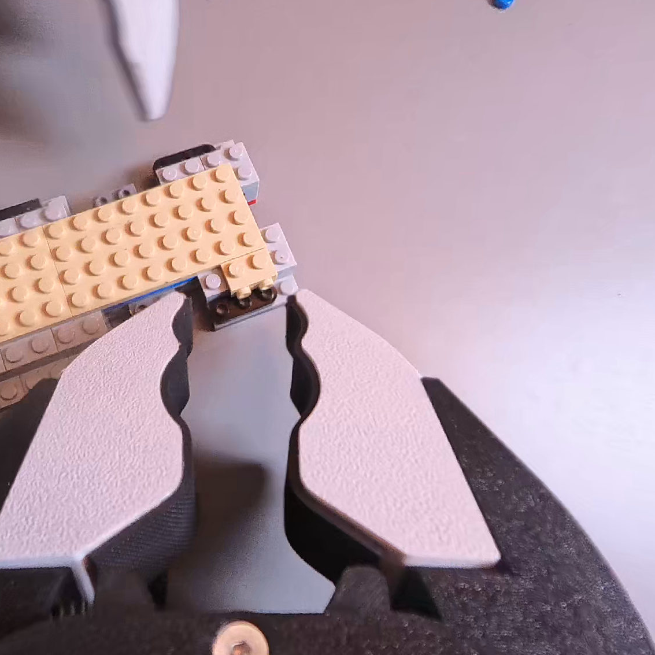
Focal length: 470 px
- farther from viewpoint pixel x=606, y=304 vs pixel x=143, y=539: pixel x=606, y=304
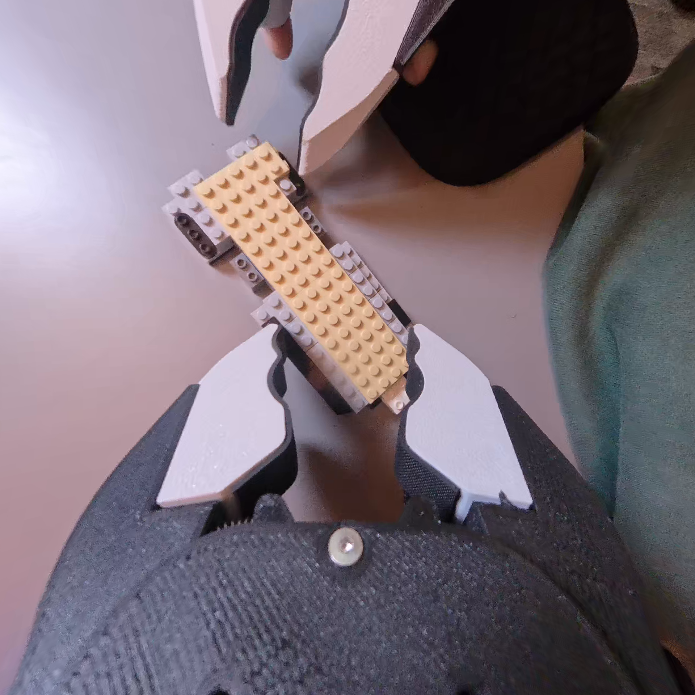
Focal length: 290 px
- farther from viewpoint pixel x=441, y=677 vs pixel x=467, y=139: pixel x=467, y=139
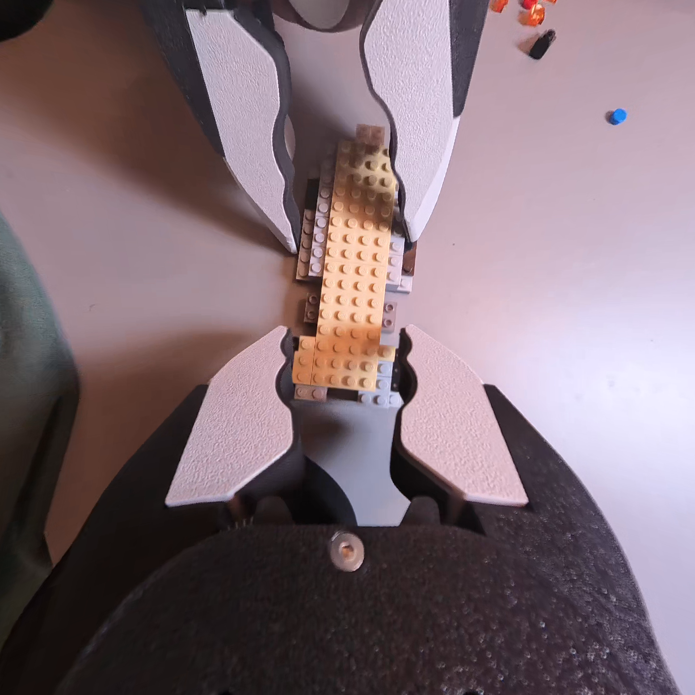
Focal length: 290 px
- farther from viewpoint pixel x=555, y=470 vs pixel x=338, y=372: pixel x=338, y=372
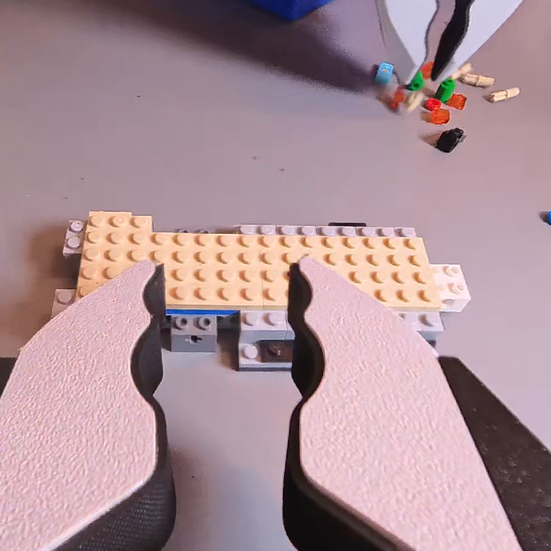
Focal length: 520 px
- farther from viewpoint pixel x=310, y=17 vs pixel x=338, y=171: pixel x=310, y=17
